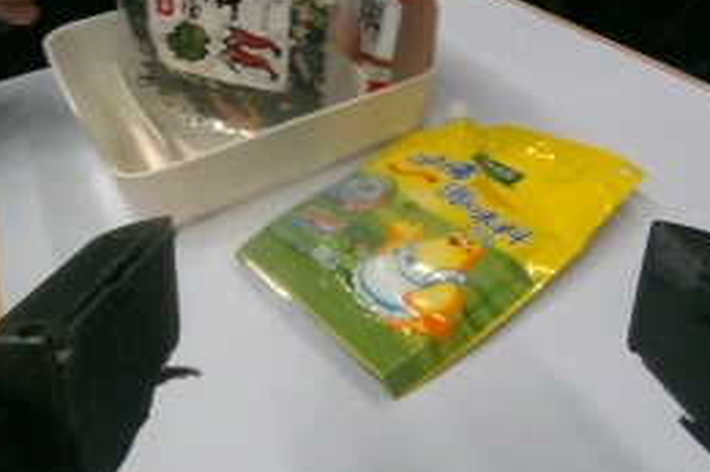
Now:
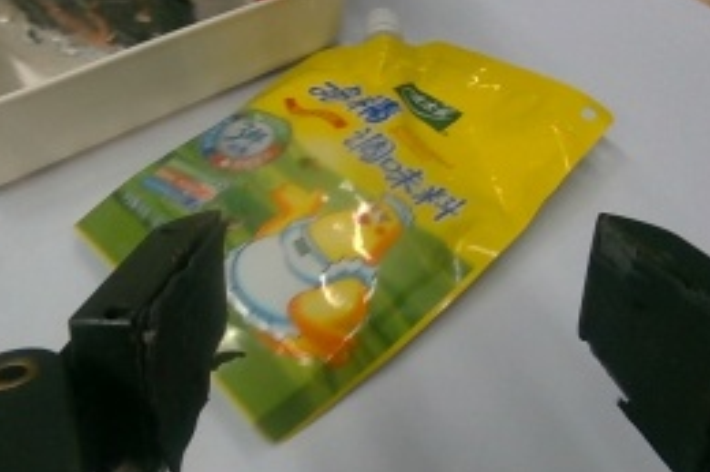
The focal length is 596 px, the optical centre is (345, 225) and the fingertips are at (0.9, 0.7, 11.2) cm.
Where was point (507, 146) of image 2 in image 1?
[561, 196]
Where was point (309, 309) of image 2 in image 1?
[419, 302]
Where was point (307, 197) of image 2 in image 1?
[411, 228]
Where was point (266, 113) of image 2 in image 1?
[375, 173]
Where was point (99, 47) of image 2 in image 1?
[247, 129]
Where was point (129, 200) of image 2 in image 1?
[277, 232]
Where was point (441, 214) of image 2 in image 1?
[513, 241]
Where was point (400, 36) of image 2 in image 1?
[472, 121]
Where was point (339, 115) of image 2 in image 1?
[431, 174]
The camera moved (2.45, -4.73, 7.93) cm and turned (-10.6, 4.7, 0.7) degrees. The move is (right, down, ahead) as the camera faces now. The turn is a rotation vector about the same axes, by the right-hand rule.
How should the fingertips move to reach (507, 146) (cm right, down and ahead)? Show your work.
Match in image 1: (561, 196)
Lens distortion: small
With the camera's turn undone = (561, 196) rotated by (10.6, -4.7, -0.7) degrees = (511, 83)
Disparity in y = 83 - 146 = -63 px
Pixels from centre = 83 - 225 = -142 px
Depth = (focal length × move down - pixels from centre × move ahead) / disparity = (596 × (-4.73) - (-142) × 7.93) / (-63) = (-2819.08 - (-1126.06)) / (-63) = -1693.02 / (-63) = 26.9 cm
Right of the camera = (x - centre x) × depth / focal length = (507 - 345) × 26.9 / 596 = 7.3 cm
Down from the camera = (y - centre y) × depth / focal length = (146 - 225) × 26.9 / 596 = -3.6 cm
Offset = (right, down, depth) - fingertips = (7.3, -3.6, 26.9) - (0.9, 0.7, 11.2) = (6.4, -4.3, 15.7) cm
Is that point where the fingertips would close? no
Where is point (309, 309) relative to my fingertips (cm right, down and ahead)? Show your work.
Match in image 1: (419, 302)
Lens distortion: small
With the camera's turn undone = (419, 302) rotated by (10.6, -4.7, -0.7) degrees = (370, 190)
Disparity in y = 190 - 309 = -119 px
Pixels from centre = 190 - 225 = -35 px
Depth = (focal length × move down - pixels from centre × move ahead) / disparity = (596 × (-4.73) - (-35) × 7.93) / (-119) = (-2819.08 - (-277.55)) / (-119) = -2541.53 / (-119) = 21.4 cm
Right of the camera = (x - centre x) × depth / focal length = (309 - 345) × 21.4 / 596 = -1.3 cm
Down from the camera = (y - centre y) × depth / focal length = (309 - 225) × 21.4 / 596 = 3.0 cm
Offset = (right, down, depth) - fingertips = (-1.3, 3.0, 21.4) - (0.9, 0.7, 11.2) = (-2.2, 2.3, 10.2) cm
Is that point where the fingertips would close? no
